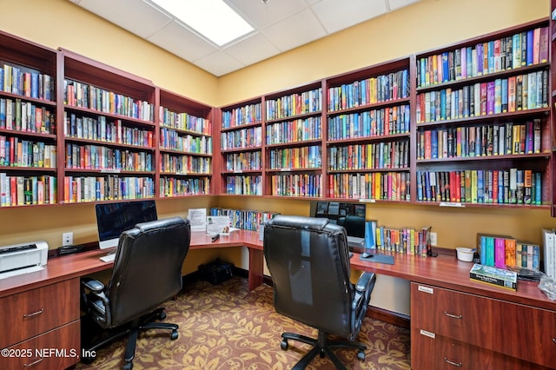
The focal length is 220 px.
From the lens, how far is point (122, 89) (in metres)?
2.43

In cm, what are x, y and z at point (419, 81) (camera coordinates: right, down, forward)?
(119, -87, 188)

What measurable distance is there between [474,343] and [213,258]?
3017mm

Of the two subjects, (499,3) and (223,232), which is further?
(223,232)

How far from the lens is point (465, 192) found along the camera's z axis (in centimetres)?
175

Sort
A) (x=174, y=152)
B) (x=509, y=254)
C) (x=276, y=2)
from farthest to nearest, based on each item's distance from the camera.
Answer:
(x=174, y=152)
(x=276, y=2)
(x=509, y=254)

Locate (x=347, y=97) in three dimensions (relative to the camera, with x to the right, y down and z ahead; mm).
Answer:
(692, -863, 2211)

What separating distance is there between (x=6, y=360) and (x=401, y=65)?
3.49 metres

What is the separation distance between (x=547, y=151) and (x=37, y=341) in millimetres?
3517

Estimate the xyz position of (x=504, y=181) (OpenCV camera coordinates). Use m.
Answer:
(1.64, -0.02, 1.62)

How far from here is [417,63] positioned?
187 centimetres

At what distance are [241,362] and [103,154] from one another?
222 cm

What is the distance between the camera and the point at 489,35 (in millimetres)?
1604

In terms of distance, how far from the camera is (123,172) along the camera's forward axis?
2.24 m

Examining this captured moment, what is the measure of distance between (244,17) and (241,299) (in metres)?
3.03

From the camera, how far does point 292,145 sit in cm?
263

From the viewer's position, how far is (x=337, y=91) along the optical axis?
7.41ft

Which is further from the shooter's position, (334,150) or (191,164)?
(191,164)

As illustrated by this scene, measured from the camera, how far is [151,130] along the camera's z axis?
99.3 inches

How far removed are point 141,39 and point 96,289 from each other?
2.60 meters

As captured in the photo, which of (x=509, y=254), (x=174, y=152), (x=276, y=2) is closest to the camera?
(x=509, y=254)

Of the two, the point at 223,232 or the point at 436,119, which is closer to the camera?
the point at 436,119

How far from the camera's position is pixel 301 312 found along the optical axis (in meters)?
1.51
